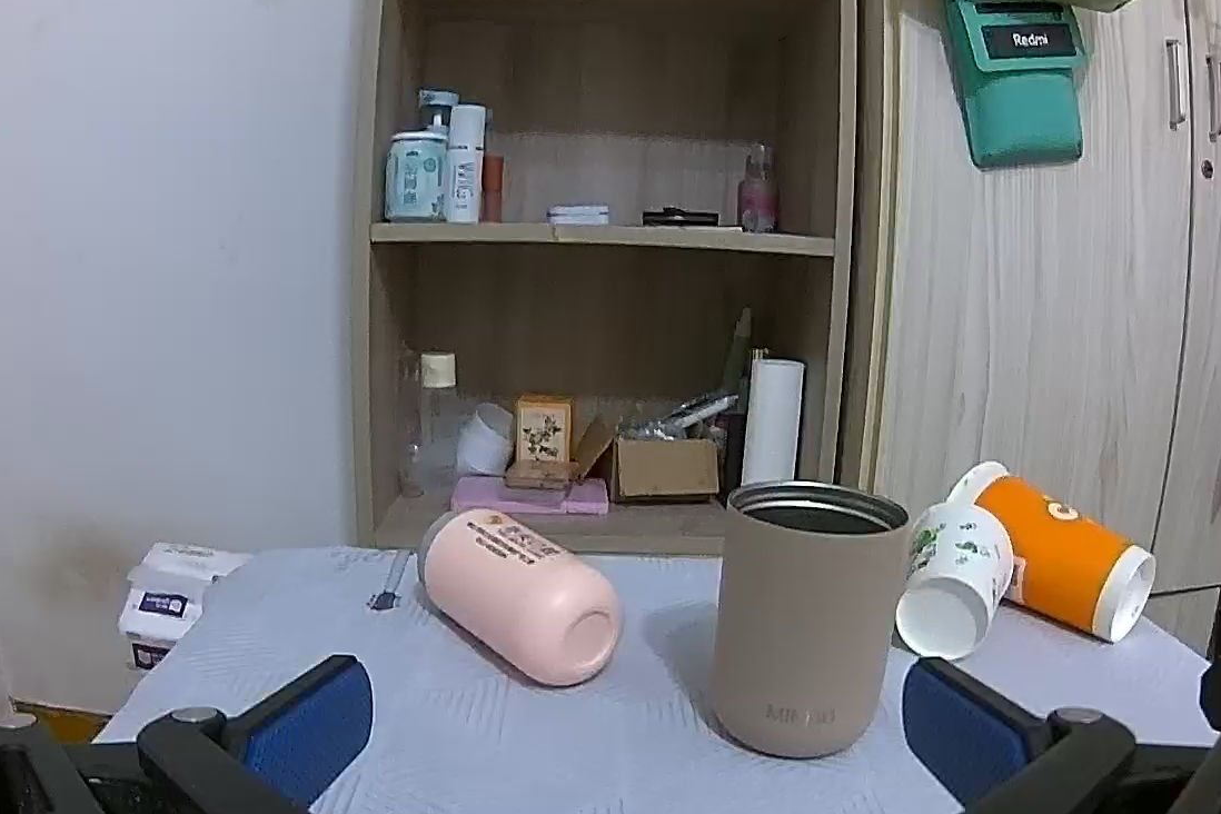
**Question:** Scanning the photo from right to left, which object comes up first: the pink cylindrical cup or the tall taupe metal tumbler?
**Answer:** the tall taupe metal tumbler

**Question:** To push the pink cylindrical cup away from the tall taupe metal tumbler, which side of the pink cylindrical cup does my hand go on, right or left, from the camera's view?
**Answer:** right

